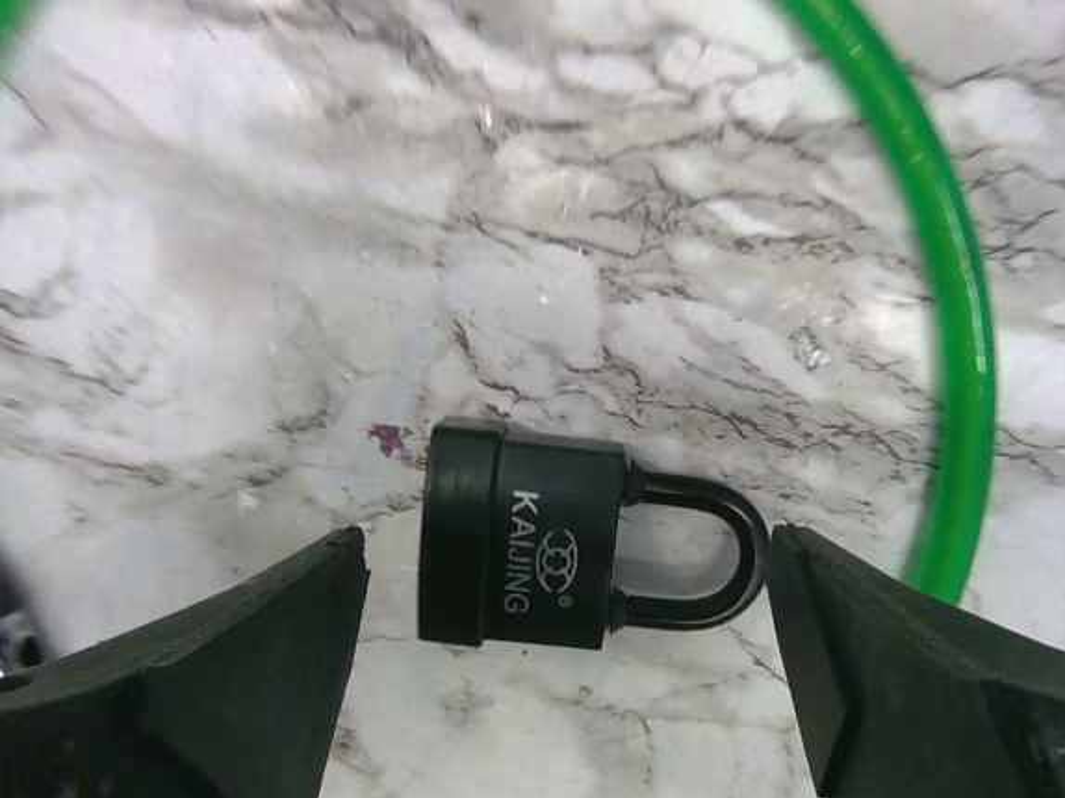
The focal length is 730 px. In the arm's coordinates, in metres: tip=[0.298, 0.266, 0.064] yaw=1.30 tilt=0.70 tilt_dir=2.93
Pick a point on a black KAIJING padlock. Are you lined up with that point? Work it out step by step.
Black KAIJING padlock: pixel (522, 505)
Where the gripper would land if lowered vertically: (582, 513)
Error right in the image ≈ -0.014 m
Error up in the image ≈ 0.002 m
Image right, in the arm's axes = (cos(yaw), sin(yaw)) = (cos(1.30), sin(1.30)) = (0.267, 0.964)
Image up, in the arm's axes = (-sin(yaw), cos(yaw)) = (-0.964, 0.267)
Move = error right × image right + error up × image up = -0.014 × (0.267, 0.964) + 0.002 × (-0.964, 0.267) = (-0.006, -0.013) m
Goal = tip + move = (0.298, 0.266) + (-0.006, -0.013) = (0.292, 0.253) m
Length of the move = √((-0.006)² + (-0.013)²) = 0.014 m
Lined up (within 0.02 m)? 0.014 < 0.02, so yes
